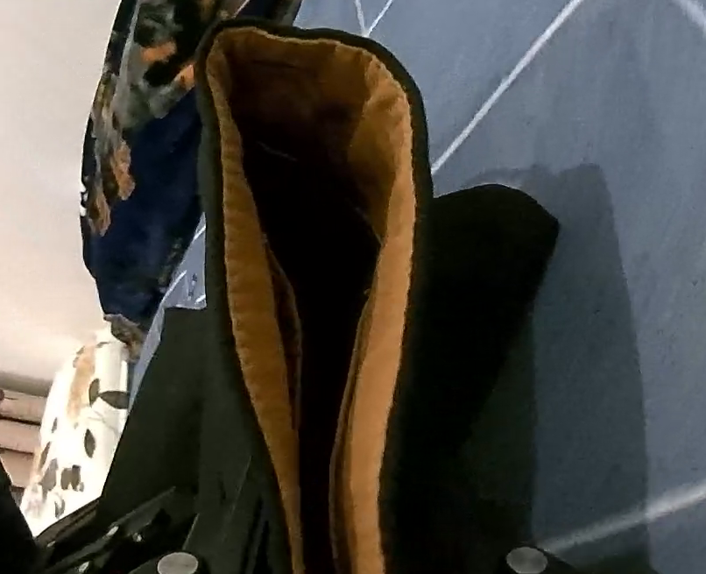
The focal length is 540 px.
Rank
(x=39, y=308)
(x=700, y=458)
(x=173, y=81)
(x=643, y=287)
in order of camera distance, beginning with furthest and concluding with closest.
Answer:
(x=39, y=308) > (x=173, y=81) > (x=643, y=287) > (x=700, y=458)

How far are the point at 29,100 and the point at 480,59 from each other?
0.684 metres

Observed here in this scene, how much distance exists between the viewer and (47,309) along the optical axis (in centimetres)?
98.9

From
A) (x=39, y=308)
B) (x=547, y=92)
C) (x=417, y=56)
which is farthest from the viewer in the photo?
(x=39, y=308)

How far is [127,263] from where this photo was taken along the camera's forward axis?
2.042ft

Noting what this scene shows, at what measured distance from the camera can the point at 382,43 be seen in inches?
9.32

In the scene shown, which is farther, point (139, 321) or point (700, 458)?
point (139, 321)

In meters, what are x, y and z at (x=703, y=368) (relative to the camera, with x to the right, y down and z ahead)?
(0.063, 0.014, 0.081)

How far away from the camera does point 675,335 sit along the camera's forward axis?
0.088m

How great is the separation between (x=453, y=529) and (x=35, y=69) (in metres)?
0.734

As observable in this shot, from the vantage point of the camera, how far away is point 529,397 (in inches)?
4.69

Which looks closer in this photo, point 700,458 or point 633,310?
point 700,458

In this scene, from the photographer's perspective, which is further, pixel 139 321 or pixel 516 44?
pixel 139 321

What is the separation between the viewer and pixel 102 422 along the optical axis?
0.835m

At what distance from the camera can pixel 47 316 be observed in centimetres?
100.5

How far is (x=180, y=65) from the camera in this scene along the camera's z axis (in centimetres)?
42.7

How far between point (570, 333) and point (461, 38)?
120mm

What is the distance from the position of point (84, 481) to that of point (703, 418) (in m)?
0.935

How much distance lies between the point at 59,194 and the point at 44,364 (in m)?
0.596

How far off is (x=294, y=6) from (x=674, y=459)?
43.1cm

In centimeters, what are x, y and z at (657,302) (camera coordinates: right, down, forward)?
(6.0, 0.2, 9.4)

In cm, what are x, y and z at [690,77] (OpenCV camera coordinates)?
(7.2, -4.6, 9.2)

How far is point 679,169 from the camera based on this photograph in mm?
93
